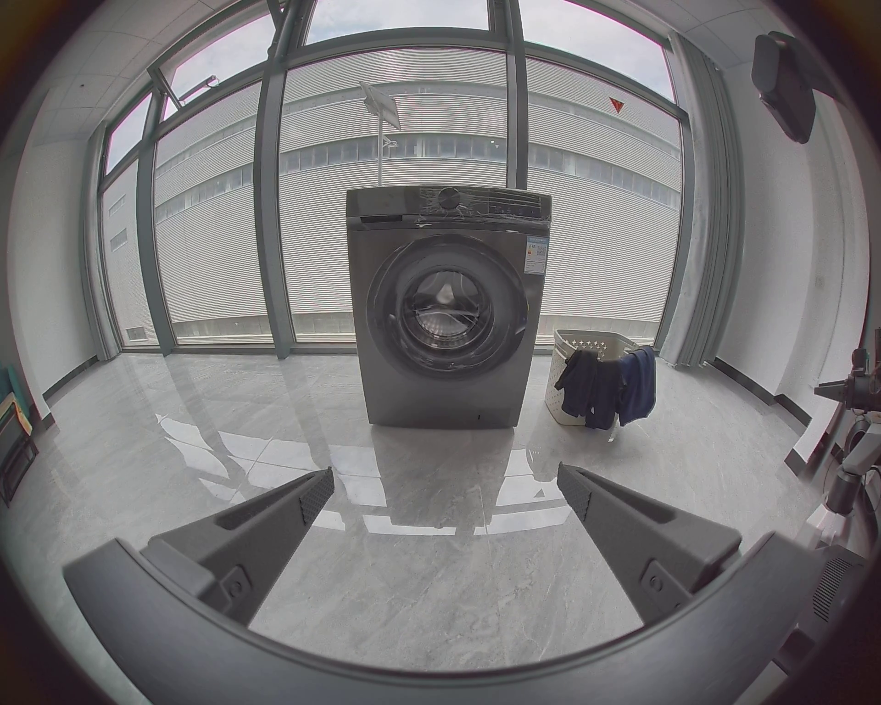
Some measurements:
Prompt: Of two statements, 'the black garment near 576,380 is left of the centre' and 'the black garment near 576,380 is right of the centre', which is true, the first or the second?
Response: the second

Prompt: To slide the laundry basket near 610,346 to the horizontal centre of the photo, which way should it move, left or right?
Response: left

Prompt: Someone facing the camera is told to glance toward the black garment near 576,380. With 12 o'clock straight ahead, should they glance nearer 9 o'clock or 3 o'clock?
Response: 9 o'clock

